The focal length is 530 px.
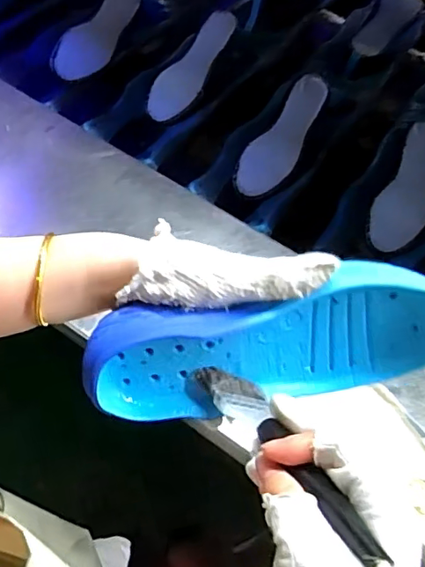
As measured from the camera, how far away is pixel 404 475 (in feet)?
1.654

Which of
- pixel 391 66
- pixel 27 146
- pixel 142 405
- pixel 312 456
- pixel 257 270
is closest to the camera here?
pixel 312 456

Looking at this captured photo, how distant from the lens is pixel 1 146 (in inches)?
26.77

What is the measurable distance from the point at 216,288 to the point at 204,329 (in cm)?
2.5

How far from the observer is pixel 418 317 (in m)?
0.332

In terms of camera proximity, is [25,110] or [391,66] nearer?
[25,110]

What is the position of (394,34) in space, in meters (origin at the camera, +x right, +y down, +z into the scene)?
(0.330, -0.450, 0.944)

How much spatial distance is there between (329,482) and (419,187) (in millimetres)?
566

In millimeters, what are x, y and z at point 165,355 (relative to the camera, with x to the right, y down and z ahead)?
(-30, 45, 337)

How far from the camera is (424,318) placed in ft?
1.086

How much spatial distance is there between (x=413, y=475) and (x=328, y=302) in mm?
262

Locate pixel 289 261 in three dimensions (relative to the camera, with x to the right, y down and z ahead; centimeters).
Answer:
(4.5, -1.3, 31.4)

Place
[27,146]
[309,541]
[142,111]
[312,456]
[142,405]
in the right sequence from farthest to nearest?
1. [142,111]
2. [27,146]
3. [142,405]
4. [312,456]
5. [309,541]

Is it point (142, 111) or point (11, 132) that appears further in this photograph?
point (142, 111)

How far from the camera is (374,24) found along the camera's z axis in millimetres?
929

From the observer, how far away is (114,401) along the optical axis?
1.102 ft

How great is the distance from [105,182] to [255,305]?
0.410m

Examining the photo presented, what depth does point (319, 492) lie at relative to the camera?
0.270m

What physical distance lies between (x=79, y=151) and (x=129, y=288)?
1.420 feet

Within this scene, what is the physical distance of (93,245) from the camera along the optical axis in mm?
335

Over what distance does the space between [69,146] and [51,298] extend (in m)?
0.419

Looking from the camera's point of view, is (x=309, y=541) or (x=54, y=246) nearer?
(x=309, y=541)

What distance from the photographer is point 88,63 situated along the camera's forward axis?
2.703ft
